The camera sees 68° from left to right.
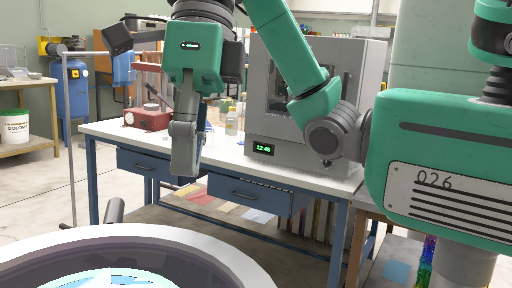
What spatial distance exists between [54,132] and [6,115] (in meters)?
0.47

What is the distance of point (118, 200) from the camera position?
313 mm

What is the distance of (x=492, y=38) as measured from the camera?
558mm

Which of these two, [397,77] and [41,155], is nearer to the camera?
[397,77]

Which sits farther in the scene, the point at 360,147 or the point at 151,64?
the point at 151,64

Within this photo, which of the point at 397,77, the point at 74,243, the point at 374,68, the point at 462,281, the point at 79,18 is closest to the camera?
the point at 74,243

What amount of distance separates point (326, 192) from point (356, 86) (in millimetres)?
437

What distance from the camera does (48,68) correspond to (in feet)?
15.09

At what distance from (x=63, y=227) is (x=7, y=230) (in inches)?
14.60

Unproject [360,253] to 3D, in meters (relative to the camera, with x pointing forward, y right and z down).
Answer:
(1.487, 0.407, 0.427)

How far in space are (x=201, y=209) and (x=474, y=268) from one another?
87.29 inches

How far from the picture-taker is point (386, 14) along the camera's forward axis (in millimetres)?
8985

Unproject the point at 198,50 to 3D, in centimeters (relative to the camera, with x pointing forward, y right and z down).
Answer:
(35.1, -5.3, -8.6)

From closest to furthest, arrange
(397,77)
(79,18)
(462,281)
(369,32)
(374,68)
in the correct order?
1. (462,281)
2. (397,77)
3. (374,68)
4. (79,18)
5. (369,32)

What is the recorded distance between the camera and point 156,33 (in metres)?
0.38

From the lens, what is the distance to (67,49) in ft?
14.26

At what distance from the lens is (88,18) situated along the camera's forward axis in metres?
4.95

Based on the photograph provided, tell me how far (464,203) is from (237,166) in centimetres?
117.8

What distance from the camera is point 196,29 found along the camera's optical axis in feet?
1.16

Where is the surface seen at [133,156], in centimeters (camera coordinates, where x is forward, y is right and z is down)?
(207.2, -66.5, 6.8)

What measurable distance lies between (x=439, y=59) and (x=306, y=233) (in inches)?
71.97

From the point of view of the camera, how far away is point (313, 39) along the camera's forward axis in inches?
59.75
